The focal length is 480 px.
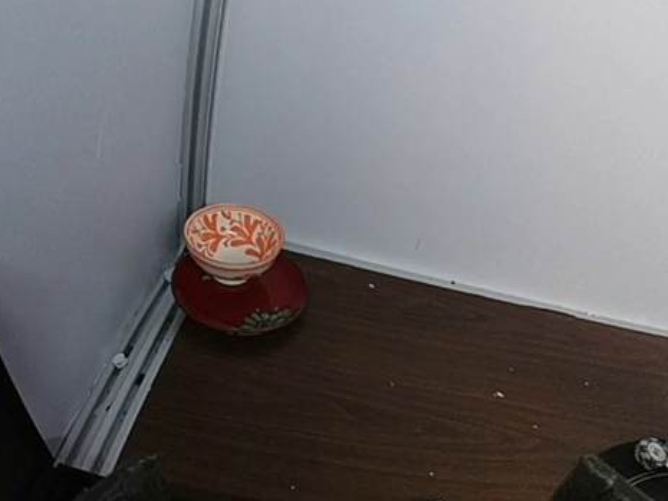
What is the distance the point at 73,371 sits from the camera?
40.6 cm

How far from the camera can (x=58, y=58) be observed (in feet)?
0.935

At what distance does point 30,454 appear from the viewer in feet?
0.935

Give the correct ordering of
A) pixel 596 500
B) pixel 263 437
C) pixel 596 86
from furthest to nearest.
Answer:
pixel 596 86 > pixel 263 437 > pixel 596 500

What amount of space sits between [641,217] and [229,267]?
1.804 feet

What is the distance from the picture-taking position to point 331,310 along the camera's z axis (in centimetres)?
56.7

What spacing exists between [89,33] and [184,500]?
35.6cm

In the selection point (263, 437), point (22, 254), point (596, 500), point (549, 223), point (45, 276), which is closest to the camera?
point (596, 500)

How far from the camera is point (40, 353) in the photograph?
1.127 ft

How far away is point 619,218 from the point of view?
0.587m

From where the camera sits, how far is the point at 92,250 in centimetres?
41.0

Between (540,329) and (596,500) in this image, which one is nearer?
(596,500)

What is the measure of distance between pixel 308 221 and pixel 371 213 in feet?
0.286

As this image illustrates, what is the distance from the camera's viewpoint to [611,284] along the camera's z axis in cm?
64.3

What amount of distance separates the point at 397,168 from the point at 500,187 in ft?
0.445

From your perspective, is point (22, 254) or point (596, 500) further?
point (22, 254)

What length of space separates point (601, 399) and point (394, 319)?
0.284m

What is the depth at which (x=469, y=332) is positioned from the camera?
0.581 m

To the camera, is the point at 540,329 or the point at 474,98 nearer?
the point at 474,98

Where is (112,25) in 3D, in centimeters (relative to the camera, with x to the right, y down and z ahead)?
(-18.3, -18.3, 34.0)

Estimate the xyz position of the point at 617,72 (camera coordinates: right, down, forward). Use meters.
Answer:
(0.341, -0.216, 0.489)

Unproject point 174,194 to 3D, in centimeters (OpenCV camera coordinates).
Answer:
(-20.4, -7.1, 59.4)

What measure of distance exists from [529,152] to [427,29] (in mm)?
199
